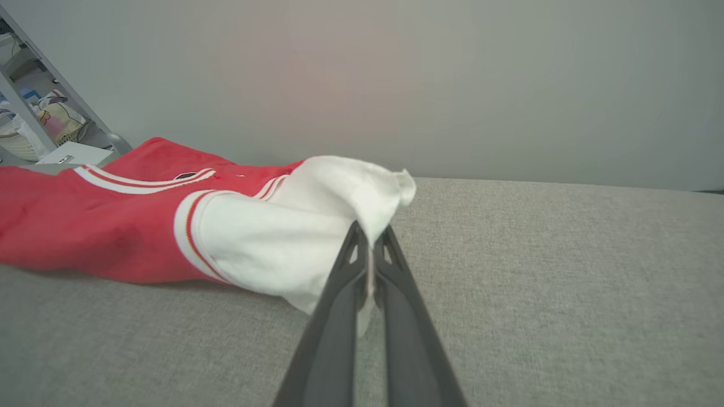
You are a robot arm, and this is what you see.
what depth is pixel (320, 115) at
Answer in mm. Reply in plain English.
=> Somewhere near 436 millimeters.
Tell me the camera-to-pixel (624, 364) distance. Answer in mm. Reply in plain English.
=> Estimated at 135 millimeters.
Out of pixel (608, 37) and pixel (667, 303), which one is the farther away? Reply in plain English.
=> It's pixel (608, 37).
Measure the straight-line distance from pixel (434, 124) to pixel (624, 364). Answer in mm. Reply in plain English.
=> Looks like 334 millimeters.
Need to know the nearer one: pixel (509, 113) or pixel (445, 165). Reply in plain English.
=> It's pixel (509, 113).
